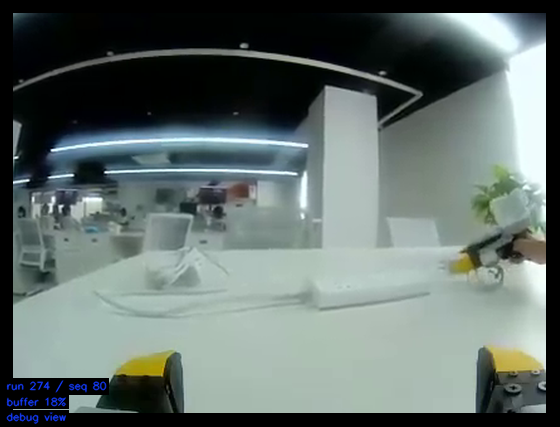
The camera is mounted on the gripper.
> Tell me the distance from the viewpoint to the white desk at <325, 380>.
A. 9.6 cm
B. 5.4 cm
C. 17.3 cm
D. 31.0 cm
C. 17.3 cm
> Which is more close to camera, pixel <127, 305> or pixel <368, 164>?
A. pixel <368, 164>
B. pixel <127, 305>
B. pixel <127, 305>
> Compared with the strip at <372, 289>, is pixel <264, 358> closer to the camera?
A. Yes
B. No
A. Yes
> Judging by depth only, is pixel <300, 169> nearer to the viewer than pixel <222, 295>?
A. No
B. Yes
A. No
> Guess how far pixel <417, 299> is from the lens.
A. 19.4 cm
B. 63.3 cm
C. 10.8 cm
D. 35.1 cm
D. 35.1 cm
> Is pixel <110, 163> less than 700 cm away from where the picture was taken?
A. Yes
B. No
A. Yes
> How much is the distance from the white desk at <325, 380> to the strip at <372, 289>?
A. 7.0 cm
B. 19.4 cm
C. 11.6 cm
B. 19.4 cm
